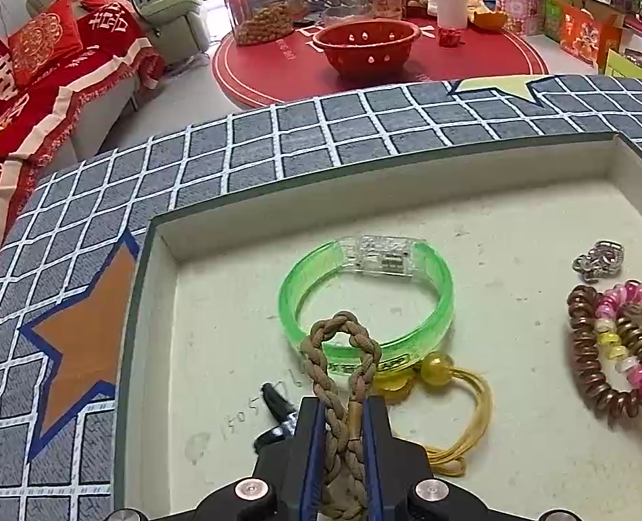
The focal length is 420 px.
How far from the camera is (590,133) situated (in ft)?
0.695

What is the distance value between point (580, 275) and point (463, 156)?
0.090 m

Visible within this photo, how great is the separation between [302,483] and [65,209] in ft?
1.134

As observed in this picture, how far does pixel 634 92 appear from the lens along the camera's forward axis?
12.60 inches

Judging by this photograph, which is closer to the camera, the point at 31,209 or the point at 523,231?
the point at 523,231

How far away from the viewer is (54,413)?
18.0cm

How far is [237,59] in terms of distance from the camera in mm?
877

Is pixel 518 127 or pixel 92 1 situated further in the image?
pixel 92 1

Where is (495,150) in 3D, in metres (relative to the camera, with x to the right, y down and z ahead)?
(0.097, -0.064, 0.215)

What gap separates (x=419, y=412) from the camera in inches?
5.88

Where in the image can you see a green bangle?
(368,300)

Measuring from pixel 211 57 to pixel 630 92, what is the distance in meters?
2.457

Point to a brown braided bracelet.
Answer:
[344, 374]

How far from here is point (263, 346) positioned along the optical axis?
18.5 cm

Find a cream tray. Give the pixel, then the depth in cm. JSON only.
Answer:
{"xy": [219, 314], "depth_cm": 20.3}

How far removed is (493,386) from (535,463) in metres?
0.036

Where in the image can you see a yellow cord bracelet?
(466, 408)

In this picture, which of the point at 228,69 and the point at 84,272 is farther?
the point at 228,69

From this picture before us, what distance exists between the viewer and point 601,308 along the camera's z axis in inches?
5.55

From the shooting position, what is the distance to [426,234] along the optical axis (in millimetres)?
215

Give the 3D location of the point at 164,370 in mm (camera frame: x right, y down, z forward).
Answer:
(-74, 50, 182)

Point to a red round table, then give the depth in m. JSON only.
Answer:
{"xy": [279, 71], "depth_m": 0.758}
